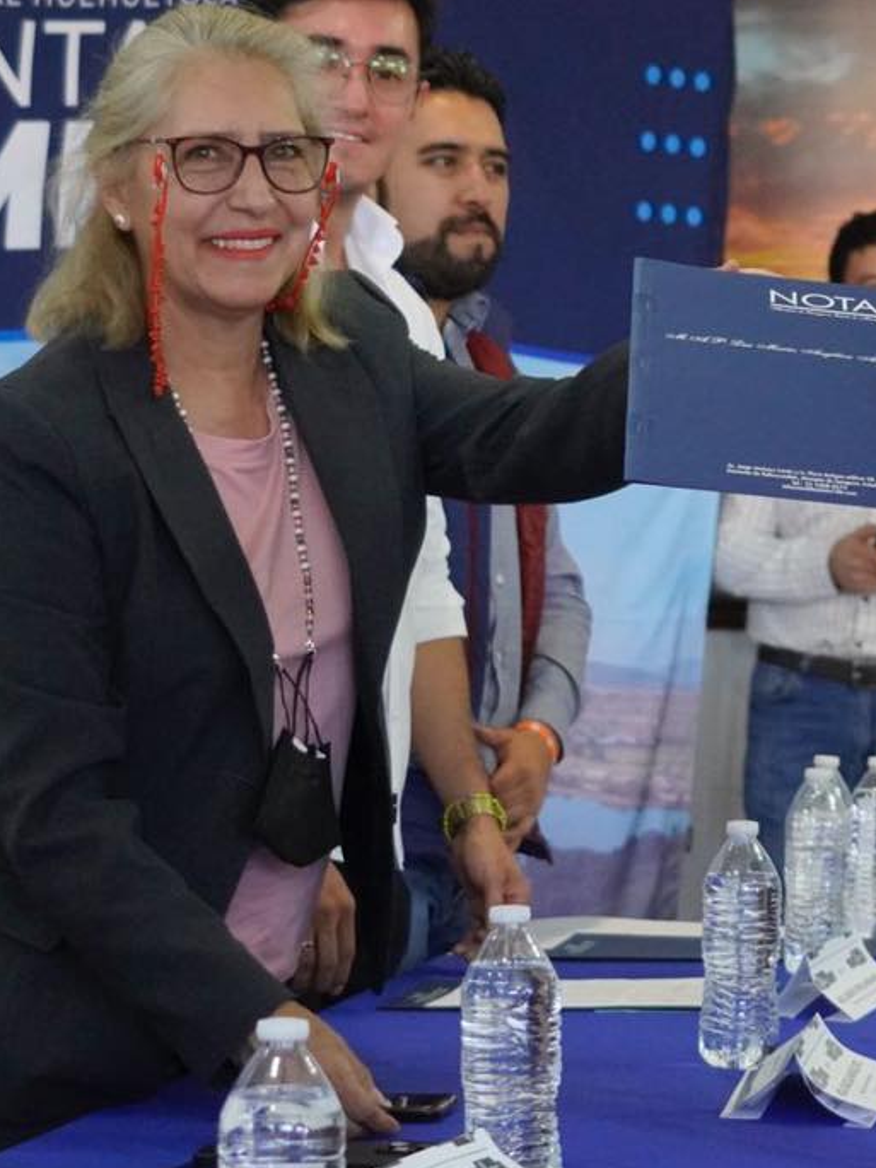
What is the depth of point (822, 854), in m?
3.361
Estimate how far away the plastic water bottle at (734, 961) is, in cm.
249.6
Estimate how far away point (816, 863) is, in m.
3.174
